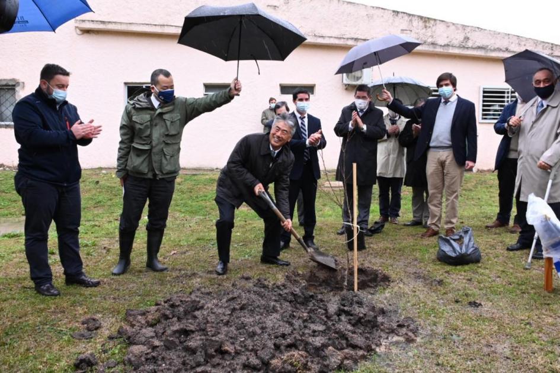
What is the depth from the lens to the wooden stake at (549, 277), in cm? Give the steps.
Opposite edges: (548, 257), (548, 292)
Physical span across the line of sight ~ 31.1 cm
Span in pixels = 292 - 257 = 35 px
Focal length ~ 470 px
Distance from the camera = focal length * physical span / span in pixels = 470 * 31.1 / 35 = 417.6 cm
